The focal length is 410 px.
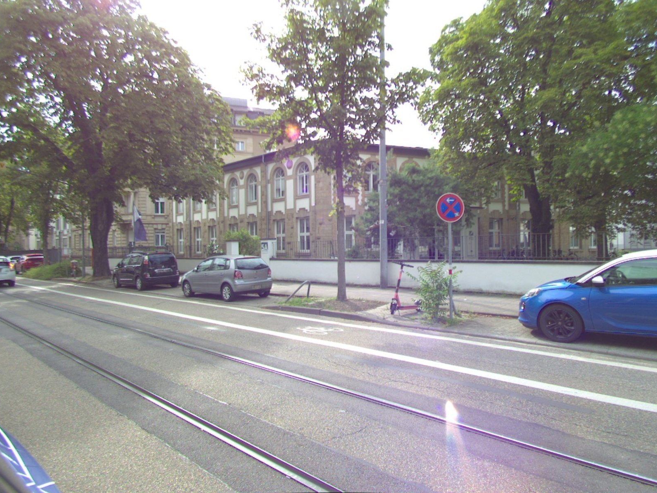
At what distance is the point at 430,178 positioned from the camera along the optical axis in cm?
1996

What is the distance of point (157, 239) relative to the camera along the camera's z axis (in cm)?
4798

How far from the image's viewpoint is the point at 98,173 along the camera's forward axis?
23.5m

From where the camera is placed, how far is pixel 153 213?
47359mm

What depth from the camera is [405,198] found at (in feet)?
65.9

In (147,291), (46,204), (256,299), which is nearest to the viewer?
(256,299)

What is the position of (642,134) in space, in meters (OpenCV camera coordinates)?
(10.69, -3.69, 13.71)

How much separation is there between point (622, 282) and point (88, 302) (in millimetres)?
14432

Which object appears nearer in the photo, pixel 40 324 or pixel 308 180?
pixel 40 324

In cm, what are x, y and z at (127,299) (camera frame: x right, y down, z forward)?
(-707, 181, 1458)

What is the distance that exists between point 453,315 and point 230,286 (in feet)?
23.2

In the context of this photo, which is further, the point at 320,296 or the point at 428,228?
the point at 428,228

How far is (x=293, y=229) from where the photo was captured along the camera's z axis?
27287 millimetres

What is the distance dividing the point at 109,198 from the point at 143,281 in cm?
766

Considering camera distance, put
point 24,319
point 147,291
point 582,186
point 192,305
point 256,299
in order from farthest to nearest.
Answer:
point 582,186 → point 147,291 → point 256,299 → point 192,305 → point 24,319

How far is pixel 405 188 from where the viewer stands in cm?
2020

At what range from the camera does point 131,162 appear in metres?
20.4

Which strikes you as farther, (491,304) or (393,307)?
(491,304)

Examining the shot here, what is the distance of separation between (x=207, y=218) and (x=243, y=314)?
25915mm

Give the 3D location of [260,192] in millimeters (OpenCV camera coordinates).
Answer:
(-4868, -3818, 29585)

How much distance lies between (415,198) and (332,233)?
697 cm

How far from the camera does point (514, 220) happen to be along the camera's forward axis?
30.1m

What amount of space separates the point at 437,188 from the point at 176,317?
14.0 m
